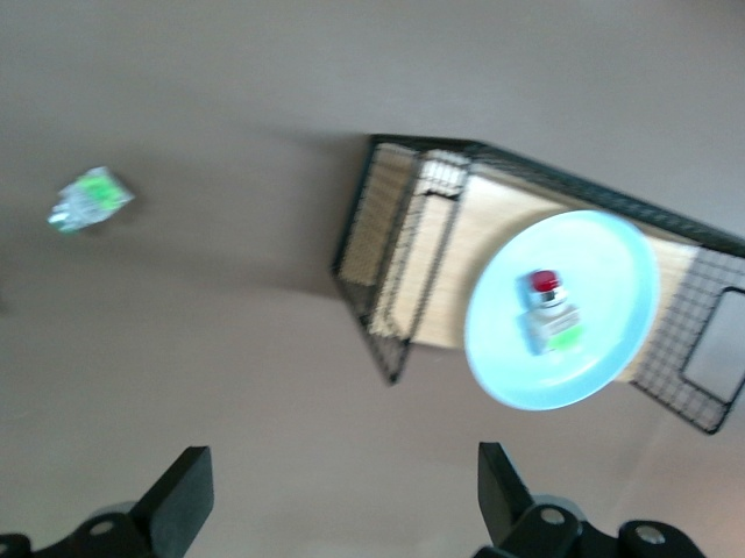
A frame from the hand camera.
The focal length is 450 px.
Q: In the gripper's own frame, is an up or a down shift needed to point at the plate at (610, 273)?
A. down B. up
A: B
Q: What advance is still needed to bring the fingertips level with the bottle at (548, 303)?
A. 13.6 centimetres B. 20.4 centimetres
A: B
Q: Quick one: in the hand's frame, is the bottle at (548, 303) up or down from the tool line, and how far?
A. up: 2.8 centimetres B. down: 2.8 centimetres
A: A
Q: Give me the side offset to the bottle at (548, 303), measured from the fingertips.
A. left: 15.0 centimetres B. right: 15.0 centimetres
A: B
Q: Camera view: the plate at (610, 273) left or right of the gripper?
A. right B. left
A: A
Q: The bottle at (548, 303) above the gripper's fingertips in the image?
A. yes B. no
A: A
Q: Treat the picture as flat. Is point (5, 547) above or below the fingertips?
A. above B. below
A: B
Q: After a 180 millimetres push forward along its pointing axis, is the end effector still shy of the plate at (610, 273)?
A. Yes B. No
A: A
